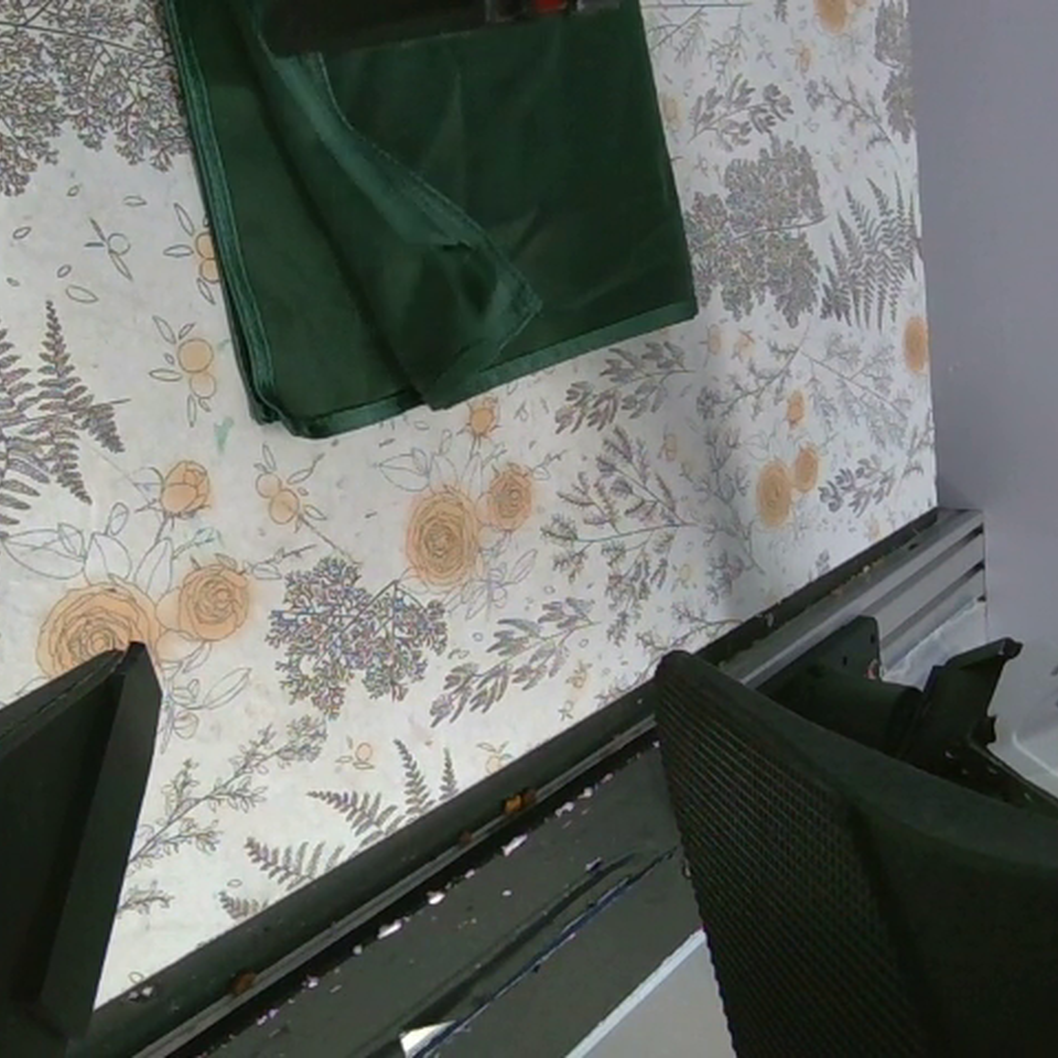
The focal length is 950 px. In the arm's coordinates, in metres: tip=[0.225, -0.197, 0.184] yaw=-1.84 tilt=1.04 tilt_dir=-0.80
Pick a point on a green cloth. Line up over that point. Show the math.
Green cloth: pixel (444, 208)
Spot straight below the gripper: (23, 584)
Offset right in the picture ~ 0.131 m
Offset up in the picture ~ 0.128 m
Picture right, in the arm's axes = (cos(yaw), sin(yaw)) = (cos(-1.84), sin(-1.84)) = (-0.266, -0.964)
Picture up, in the arm's axes = (-sin(yaw), cos(yaw)) = (0.964, -0.266)
Move = offset right * picture right + offset up * picture up = 0.131 * (-0.266, -0.964) + 0.128 * (0.964, -0.266) = (0.089, -0.160) m
Goal = tip + move = (0.225, -0.197) + (0.089, -0.160) = (0.314, -0.357) m
Distance to move = sqrt(0.089**2 + (-0.160)**2) = 0.183 m
Lined up already (within 0.02 m)? 0.183 >= 0.02, so no
